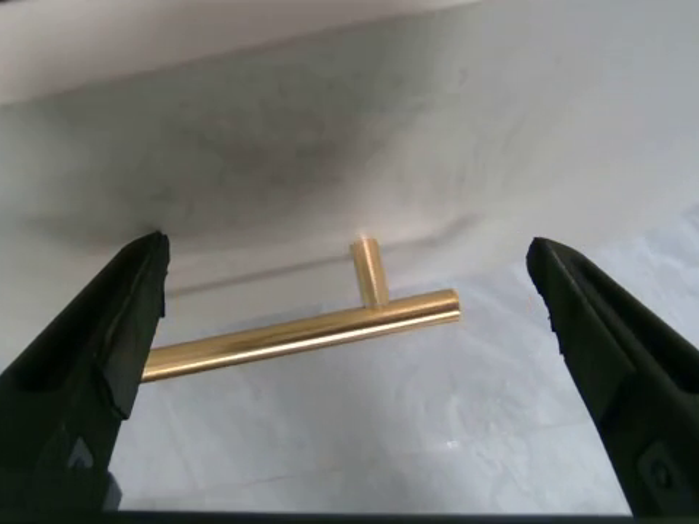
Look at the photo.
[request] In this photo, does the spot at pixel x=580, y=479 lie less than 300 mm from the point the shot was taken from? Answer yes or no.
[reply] No
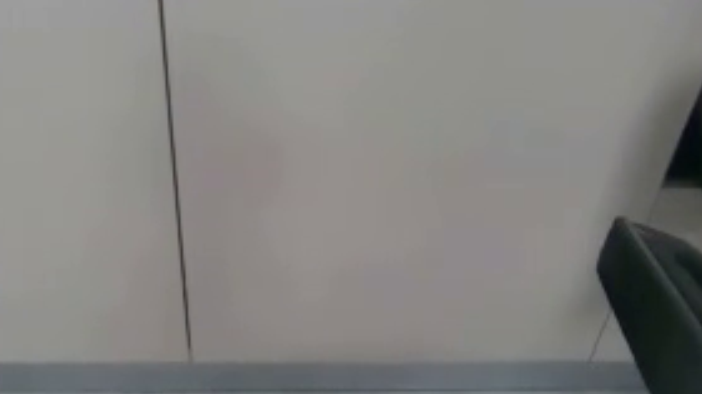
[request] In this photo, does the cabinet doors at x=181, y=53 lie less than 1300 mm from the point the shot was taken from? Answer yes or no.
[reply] Yes
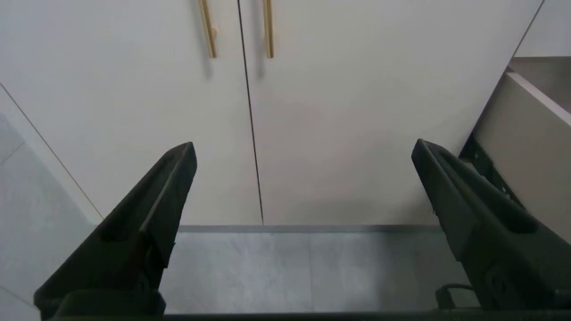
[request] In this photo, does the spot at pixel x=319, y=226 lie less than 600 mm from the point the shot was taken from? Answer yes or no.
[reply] No
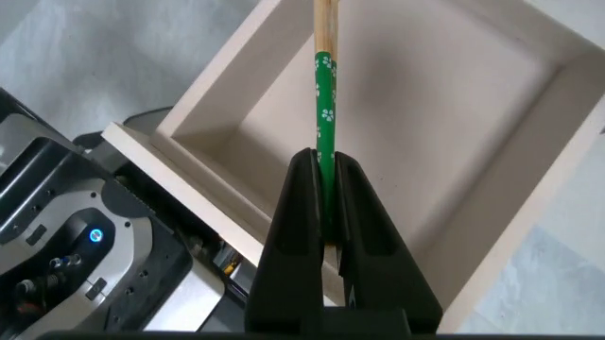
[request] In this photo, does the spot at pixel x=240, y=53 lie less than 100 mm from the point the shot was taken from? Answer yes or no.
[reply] No
